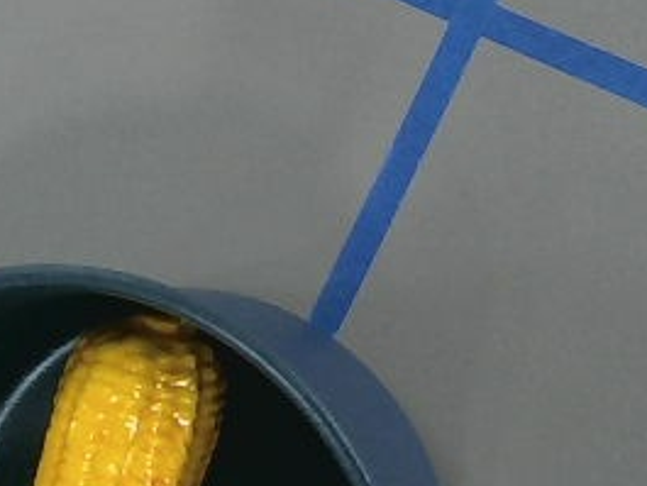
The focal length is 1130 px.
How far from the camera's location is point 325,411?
0.244 m

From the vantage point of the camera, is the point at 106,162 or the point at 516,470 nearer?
the point at 516,470

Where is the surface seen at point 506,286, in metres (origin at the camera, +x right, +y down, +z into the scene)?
(0.052, 0.013, 0.319)

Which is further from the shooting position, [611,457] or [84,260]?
[84,260]

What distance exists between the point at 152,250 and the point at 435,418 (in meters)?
0.101

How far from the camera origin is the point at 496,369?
31.9cm

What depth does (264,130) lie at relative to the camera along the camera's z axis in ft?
1.118

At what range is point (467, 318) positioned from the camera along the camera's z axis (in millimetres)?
322

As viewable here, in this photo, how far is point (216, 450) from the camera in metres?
0.339

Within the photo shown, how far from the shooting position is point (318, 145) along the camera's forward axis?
0.336 m

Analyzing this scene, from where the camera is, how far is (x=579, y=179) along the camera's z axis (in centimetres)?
31.5

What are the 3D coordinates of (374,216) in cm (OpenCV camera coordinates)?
(1.5, -0.8, 33.1)

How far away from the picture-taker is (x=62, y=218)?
0.358 m

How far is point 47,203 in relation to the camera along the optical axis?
14.14 inches

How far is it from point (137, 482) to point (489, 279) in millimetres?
114

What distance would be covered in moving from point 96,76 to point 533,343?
0.519 feet

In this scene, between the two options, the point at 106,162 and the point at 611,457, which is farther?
the point at 106,162

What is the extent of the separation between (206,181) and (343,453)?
0.426 feet

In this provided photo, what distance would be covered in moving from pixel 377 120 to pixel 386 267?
0.043 m

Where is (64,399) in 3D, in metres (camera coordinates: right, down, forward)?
(-0.073, 0.044, 0.325)

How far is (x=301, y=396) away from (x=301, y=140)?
4.48 inches
